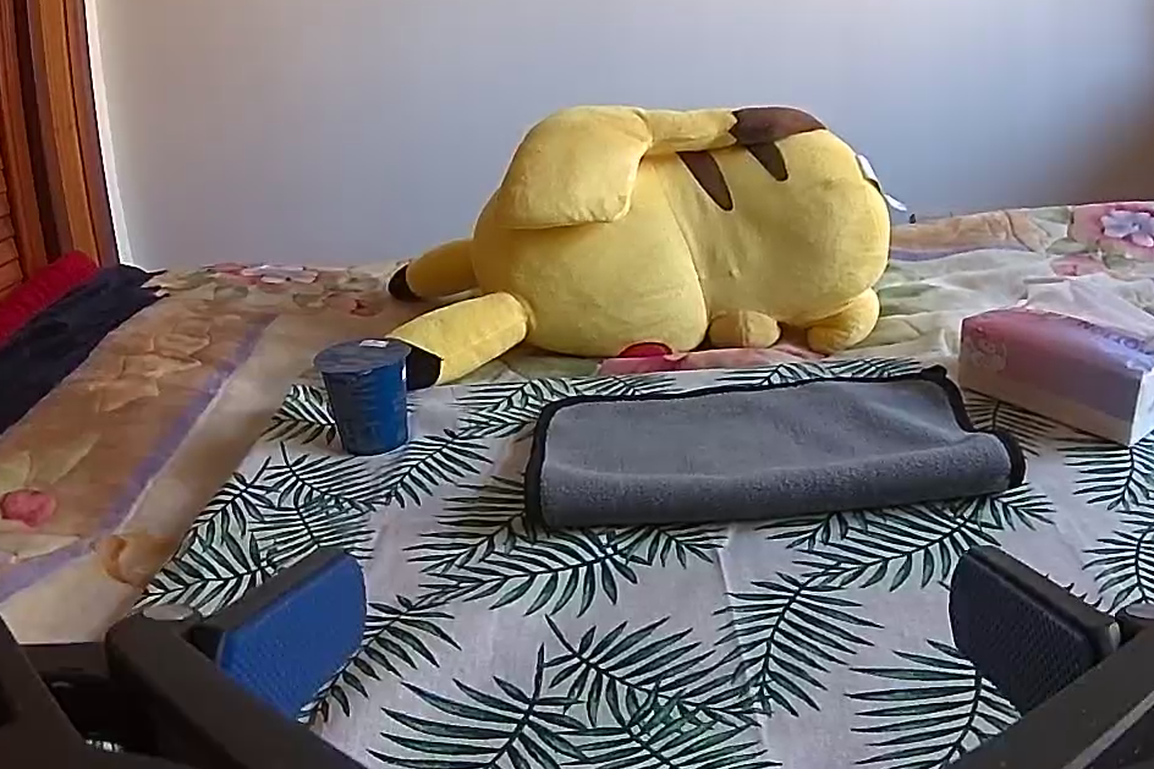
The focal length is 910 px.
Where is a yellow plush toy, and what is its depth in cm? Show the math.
Pixel: (625, 229)
Endpoints: (628, 107), (647, 343)
Apparent size = √((647 − 628)² + (343 − 107)²) = 237 px
Actual size ≈ 21.2 cm
Depth = focal length × actual size / apparent size = 910 × 21.2 / 237 = 81.4 cm
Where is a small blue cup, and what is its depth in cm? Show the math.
Pixel: (366, 388)
Endpoints: (362, 340), (362, 454)
Apparent size = 454 − 340 = 114 px
Actual size ≈ 7.8 cm
Depth = focal length × actual size / apparent size = 910 × 7.8 / 114 = 62.3 cm
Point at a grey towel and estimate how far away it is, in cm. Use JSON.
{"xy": [719, 455], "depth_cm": 56.1}
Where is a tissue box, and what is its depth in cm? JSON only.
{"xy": [1106, 383], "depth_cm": 56.1}
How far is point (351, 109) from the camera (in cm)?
173.6
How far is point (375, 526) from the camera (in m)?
0.51
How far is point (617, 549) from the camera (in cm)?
48.1
